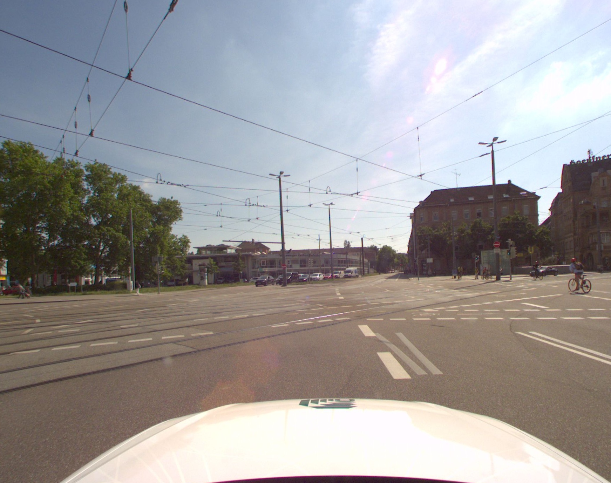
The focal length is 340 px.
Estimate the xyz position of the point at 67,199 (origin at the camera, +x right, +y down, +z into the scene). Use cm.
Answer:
(-3091, -519, 4667)

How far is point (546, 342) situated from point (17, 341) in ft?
40.7

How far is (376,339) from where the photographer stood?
23.3 feet

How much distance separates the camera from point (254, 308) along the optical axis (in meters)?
15.1

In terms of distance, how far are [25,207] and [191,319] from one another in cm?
4125

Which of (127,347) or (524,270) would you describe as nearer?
(127,347)

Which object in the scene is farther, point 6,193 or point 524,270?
point 524,270

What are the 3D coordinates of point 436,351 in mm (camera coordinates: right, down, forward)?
(2434, 1999, 6013)

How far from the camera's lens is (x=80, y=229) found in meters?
48.6

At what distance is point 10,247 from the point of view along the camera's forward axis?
154ft

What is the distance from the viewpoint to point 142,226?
54799 mm

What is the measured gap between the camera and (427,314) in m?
10.6

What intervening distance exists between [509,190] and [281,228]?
5752cm

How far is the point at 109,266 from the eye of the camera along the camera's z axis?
58.8 metres

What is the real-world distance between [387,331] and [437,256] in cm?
7188

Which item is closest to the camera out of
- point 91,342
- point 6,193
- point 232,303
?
point 91,342

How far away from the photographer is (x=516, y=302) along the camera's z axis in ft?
43.2

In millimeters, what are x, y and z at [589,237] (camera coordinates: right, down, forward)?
(61511, -845, 70537)

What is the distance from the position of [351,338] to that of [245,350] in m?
2.31

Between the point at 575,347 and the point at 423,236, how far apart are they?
214 ft

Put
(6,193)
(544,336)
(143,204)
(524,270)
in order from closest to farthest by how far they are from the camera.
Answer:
(544,336) < (6,193) < (524,270) < (143,204)

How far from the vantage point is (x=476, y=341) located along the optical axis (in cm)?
656

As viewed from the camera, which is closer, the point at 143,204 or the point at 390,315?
the point at 390,315
